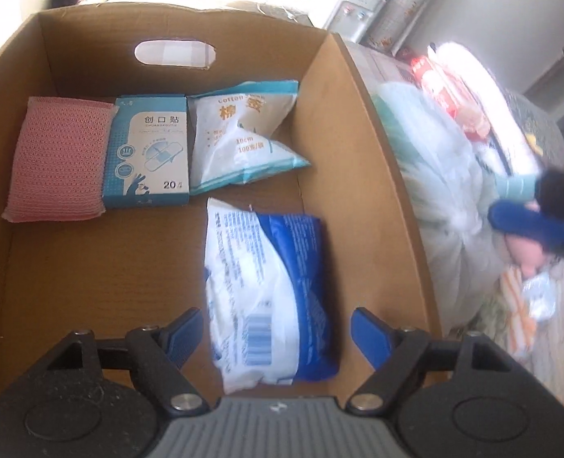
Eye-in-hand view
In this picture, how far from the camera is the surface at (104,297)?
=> 197 millimeters
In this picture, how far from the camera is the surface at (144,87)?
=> 267 millimeters
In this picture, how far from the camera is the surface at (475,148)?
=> 476 millimeters
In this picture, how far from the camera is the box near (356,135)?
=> 202 millimeters
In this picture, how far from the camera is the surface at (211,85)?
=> 283 millimeters
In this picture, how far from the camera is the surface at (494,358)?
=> 71 millimeters
